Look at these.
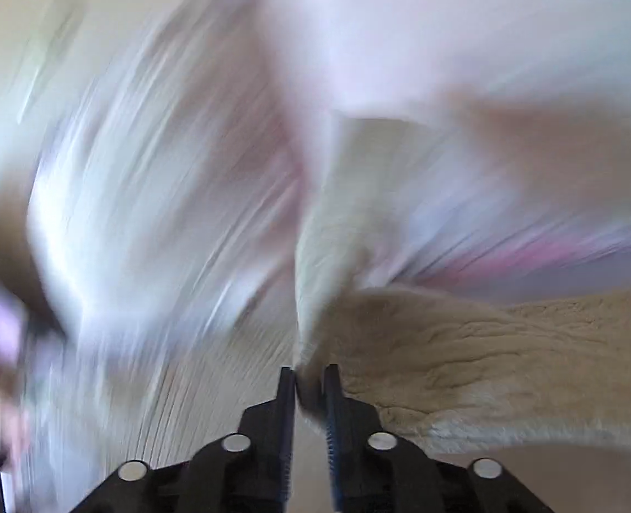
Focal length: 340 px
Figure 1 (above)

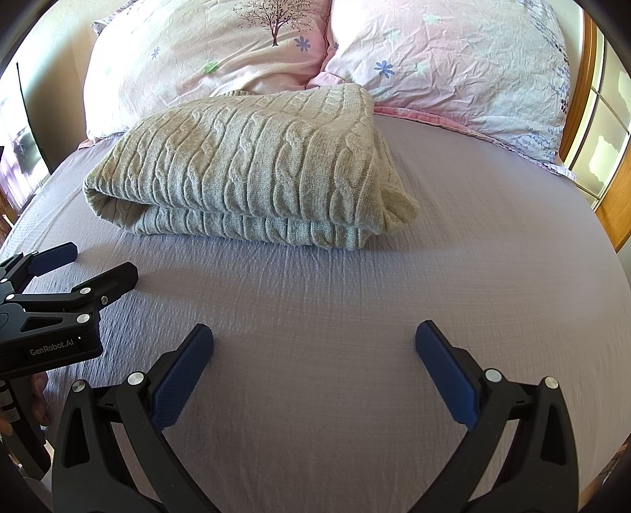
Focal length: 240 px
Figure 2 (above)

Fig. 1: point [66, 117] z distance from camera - 24.7 cm
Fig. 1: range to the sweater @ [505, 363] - 18.7 cm
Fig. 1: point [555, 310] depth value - 19.7 cm
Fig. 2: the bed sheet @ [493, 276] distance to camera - 13.4 cm
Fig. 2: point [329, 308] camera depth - 12.4 cm
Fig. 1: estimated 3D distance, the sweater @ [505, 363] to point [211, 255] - 25.7 cm
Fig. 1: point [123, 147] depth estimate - 25.4 cm
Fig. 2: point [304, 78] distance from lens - 28.6 cm
